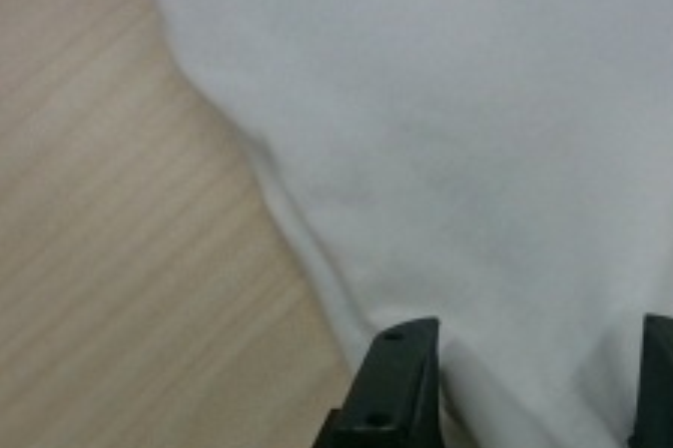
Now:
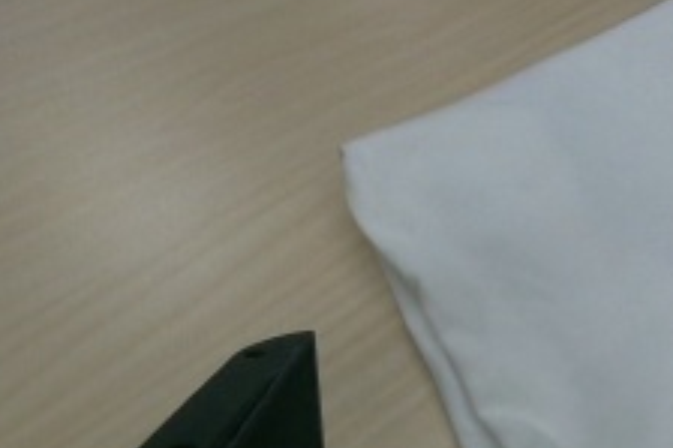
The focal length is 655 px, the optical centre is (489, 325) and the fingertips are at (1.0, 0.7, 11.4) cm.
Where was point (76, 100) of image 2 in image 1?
out of view
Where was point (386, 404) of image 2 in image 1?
[249, 315]
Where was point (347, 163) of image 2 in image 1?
out of view
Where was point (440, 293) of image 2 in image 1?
[298, 154]
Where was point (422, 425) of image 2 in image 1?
[297, 338]
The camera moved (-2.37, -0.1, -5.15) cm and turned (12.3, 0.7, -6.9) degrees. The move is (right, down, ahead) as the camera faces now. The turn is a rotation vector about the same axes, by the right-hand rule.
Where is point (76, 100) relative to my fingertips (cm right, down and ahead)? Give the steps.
In image 1: out of view, so can't triangulate
Estimated depth ≈ 26.5 cm
Right of the camera ≈ -16.9 cm
Down from the camera ≈ -9.2 cm
Offset = (right, down, depth) − fingertips = (-16.9, -9.2, 26.5) − (1.0, 0.7, 11.4) = (-17.9, -9.9, 15.1) cm
Is that point where the fingertips would close? no
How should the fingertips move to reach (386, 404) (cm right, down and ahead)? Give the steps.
In image 1: (249, 315)
Lens distortion: small
With the camera's turn undone = (249, 315) rotated by (-12.3, -0.7, 6.9) degrees = (231, 427)
Disparity in x = 231 − 386 = -155 px
Pixels from centre = 231 − 489 = -258 px
Depth = (focal length × move right − pixels from centre × move ahead) / disparity = (655 × (-2.37) − (-258) × (-5.15)) / (-155) = (-1552.35 − 1328.7) / (-155) = -2881.05 / (-155) = 18.6 cm
Right of the camera = (x − centre x) × depth / focal length = (386 − 489) × 18.6 / 655 = -2.9 cm
Down from the camera = (y − centre y) × depth / focal length = (404 − 325) × 18.6 / 655 = 2.2 cm
Offset = (right, down, depth) − fingertips = (-2.9, 2.2, 18.6) − (1.0, 0.7, 11.4) = (-3.9, 1.5, 7.2) cm
Is that point where the fingertips would close? no
